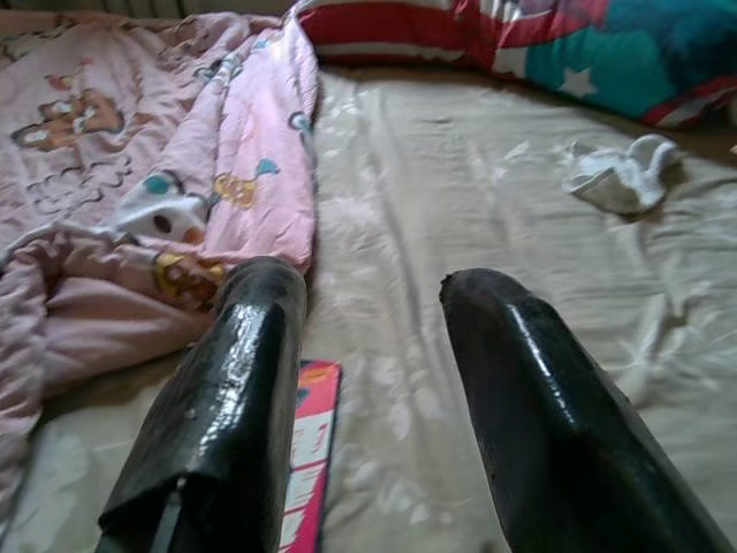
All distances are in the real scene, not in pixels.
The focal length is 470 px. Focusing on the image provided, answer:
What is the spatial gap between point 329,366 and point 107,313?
0.687ft

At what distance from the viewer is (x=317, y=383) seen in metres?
0.417

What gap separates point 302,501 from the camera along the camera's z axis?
33.9 cm

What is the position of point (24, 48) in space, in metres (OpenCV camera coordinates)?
(-0.713, -0.460, 0.954)

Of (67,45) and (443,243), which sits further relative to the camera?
(67,45)

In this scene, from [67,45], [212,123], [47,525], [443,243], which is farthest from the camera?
[67,45]

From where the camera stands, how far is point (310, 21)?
0.949m

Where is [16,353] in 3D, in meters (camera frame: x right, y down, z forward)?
(-0.282, 0.066, 0.367)

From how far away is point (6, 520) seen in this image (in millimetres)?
330

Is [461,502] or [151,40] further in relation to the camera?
[151,40]

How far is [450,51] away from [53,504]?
3.065ft

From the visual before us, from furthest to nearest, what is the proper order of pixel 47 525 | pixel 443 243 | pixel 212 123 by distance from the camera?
1. pixel 212 123
2. pixel 443 243
3. pixel 47 525

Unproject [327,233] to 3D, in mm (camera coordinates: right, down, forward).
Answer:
(-51, -47, 578)

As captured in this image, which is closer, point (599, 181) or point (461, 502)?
point (461, 502)

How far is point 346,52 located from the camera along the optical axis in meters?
0.969

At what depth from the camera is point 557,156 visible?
735mm

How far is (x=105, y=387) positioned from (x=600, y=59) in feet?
2.790

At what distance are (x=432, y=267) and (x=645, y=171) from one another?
1.266 ft

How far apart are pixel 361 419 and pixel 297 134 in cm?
46.0

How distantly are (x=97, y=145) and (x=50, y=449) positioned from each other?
0.501m

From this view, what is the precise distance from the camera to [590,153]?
2.391ft

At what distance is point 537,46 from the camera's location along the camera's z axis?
820 mm

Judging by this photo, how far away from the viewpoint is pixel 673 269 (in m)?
0.555
